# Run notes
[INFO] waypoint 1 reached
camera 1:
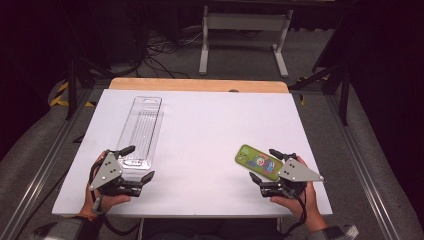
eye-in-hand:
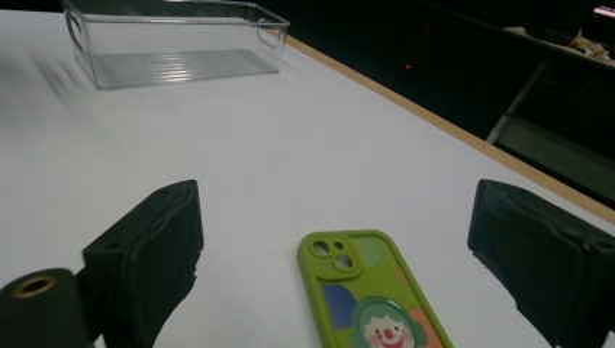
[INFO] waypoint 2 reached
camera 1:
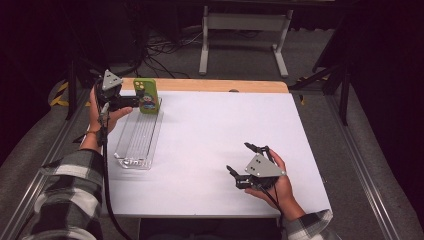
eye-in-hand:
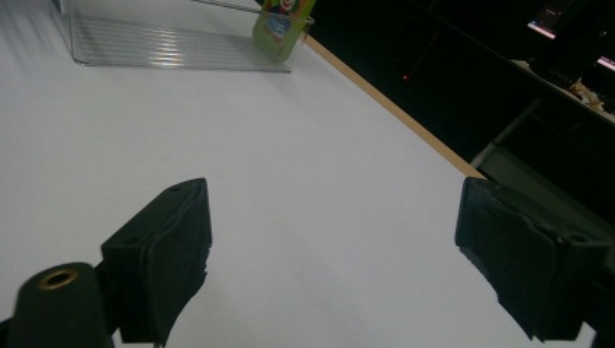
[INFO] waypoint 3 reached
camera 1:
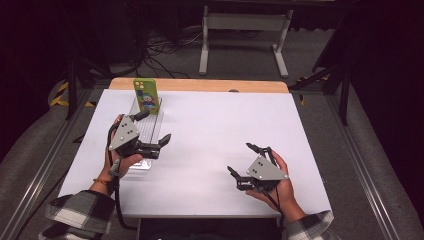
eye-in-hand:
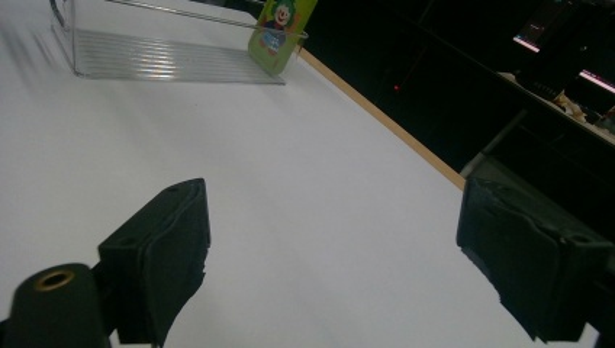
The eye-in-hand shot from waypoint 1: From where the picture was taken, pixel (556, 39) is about 40.5 in away.
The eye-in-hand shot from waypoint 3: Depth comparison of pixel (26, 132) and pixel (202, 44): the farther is pixel (202, 44).
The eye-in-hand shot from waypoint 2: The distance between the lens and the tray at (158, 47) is 13.2 in.
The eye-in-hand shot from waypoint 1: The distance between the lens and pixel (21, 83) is 12.4 in.
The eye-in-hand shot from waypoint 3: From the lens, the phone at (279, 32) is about 14.6 in away.
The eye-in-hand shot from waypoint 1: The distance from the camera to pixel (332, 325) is 7.0 in.
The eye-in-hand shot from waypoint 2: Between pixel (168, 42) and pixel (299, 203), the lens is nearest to pixel (299, 203).
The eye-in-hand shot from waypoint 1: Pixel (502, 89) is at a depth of 59.0 in.
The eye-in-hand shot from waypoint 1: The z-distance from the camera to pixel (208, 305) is 7.2 in.
